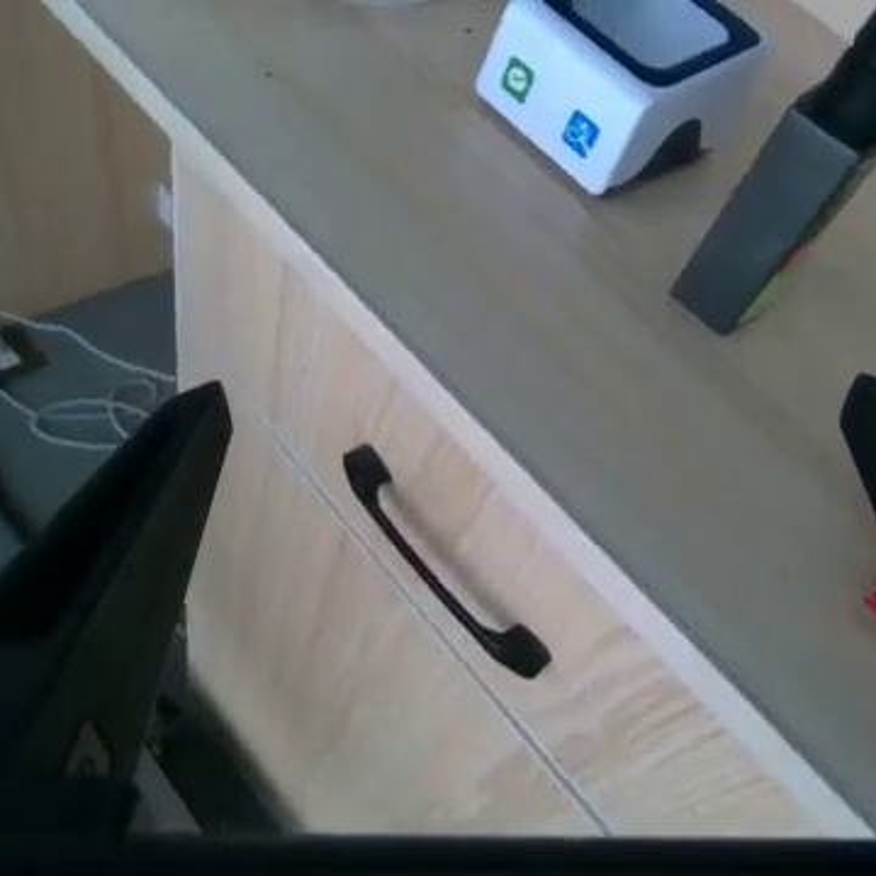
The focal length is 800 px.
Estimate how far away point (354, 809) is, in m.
0.762
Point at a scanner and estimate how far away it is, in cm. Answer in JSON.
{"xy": [621, 71], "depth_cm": 36.2}
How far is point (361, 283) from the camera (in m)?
0.329
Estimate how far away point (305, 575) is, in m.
0.542
